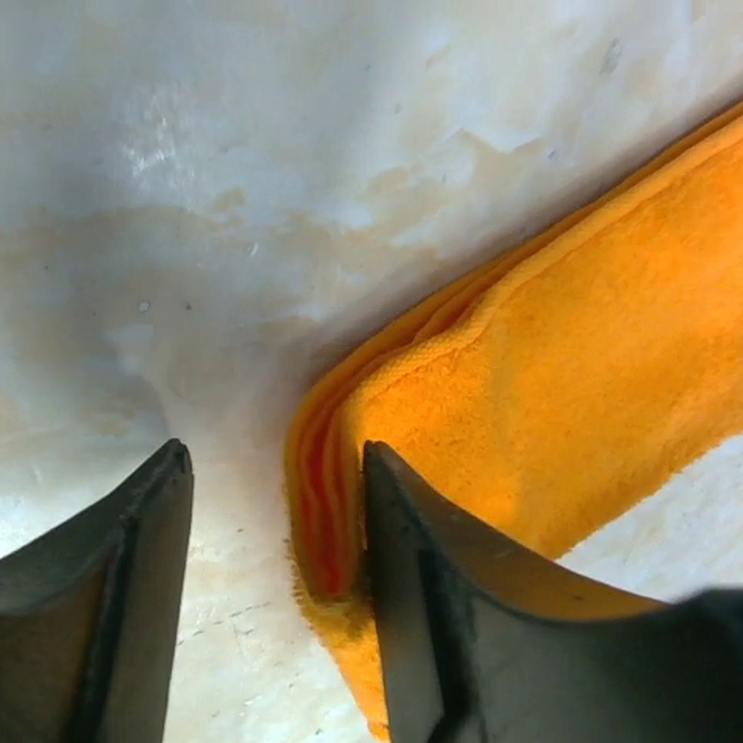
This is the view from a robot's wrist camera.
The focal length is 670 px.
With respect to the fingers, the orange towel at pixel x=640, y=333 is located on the right.
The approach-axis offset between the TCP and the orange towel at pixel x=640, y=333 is 5.8 cm.
